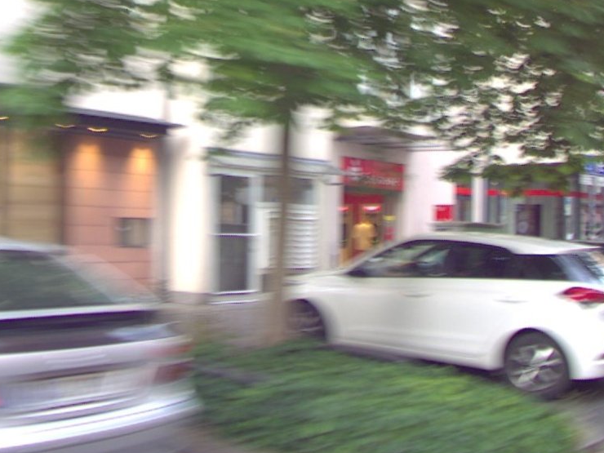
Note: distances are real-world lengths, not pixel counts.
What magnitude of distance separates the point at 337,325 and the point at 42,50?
4.62 m

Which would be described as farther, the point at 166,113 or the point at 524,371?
the point at 166,113

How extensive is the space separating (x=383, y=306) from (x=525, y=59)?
5.37 meters

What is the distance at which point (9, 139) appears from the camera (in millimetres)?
12155

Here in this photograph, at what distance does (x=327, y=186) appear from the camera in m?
16.6

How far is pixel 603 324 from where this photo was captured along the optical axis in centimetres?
781

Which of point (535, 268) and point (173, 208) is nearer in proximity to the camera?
point (535, 268)

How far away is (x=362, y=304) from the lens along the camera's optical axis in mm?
9056

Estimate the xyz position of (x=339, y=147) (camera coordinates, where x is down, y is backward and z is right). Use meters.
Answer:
(-1.68, -18.27, 0.77)

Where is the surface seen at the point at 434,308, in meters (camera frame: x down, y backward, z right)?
(0.82, -8.59, 1.33)

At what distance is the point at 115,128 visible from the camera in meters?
13.2

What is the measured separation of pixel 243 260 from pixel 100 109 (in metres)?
5.26

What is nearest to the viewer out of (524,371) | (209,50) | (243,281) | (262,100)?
(209,50)

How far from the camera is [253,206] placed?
1500 centimetres

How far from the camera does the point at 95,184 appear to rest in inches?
510

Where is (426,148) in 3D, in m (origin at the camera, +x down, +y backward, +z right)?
(-1.89, -21.02, 3.03)

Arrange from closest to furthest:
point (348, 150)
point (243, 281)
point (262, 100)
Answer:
point (262, 100), point (243, 281), point (348, 150)

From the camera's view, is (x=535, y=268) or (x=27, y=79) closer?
(x=27, y=79)

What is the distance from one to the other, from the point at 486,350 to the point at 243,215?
921 cm

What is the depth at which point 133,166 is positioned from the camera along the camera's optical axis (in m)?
13.6

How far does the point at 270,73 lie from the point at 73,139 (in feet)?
27.6

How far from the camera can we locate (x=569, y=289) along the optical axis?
7953 mm

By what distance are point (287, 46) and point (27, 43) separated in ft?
8.79
